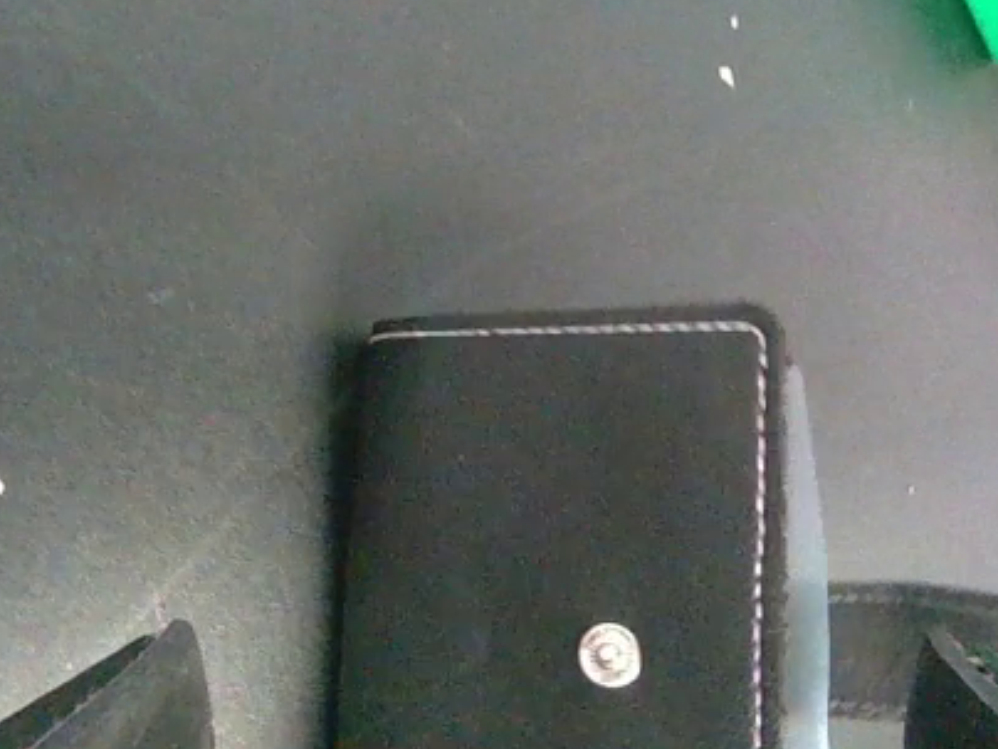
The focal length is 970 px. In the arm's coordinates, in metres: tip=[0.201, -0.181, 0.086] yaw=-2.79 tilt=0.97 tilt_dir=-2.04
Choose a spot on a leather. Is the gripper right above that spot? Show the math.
Leather: pixel (564, 475)
Going straight down, the gripper lands at: (186, 617)
Offset right in the picture ≈ 0.038 m
Offset up in the picture ≈ 0.022 m
Picture right, in the arm's axes = (cos(yaw), sin(yaw)) = (cos(-2.79), sin(-2.79)) = (-0.939, -0.344)
Picture up, in the arm's axes = (-sin(yaw), cos(yaw)) = (0.344, -0.939)
Move = offset right × picture right + offset up × picture up = 0.038 × (-0.939, -0.344) + 0.022 × (0.344, -0.939) = (-0.028, -0.034) m
New position = tip + move = (0.201, -0.181) + (-0.028, -0.034) = (0.173, -0.215) m
Distance to move = √((-0.028)² + (-0.034)²) = 0.044 m
Lined up (within 0.02 m)? 0.044 ≥ 0.02, so no
